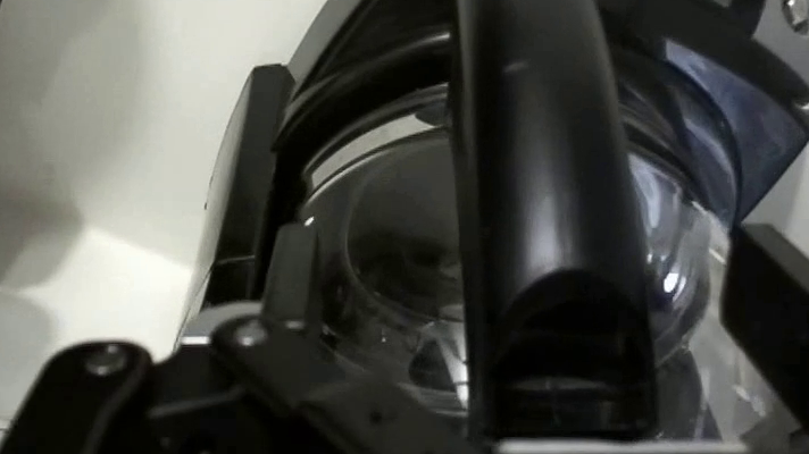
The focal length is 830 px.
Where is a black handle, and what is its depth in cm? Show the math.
Position in the image: (552, 250)
Opposite edges: (458, 191), (631, 180)
Size in the image = √((631 - 458)² + (191 - 180)²) = 173 px
Actual size ≈ 3.2 cm
Distance from the camera = focal length × actual size / size in the image = 830 × 3.2 / 173 = 15.4 cm
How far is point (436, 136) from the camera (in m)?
0.237
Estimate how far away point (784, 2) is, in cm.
25.8
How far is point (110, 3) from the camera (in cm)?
30.4
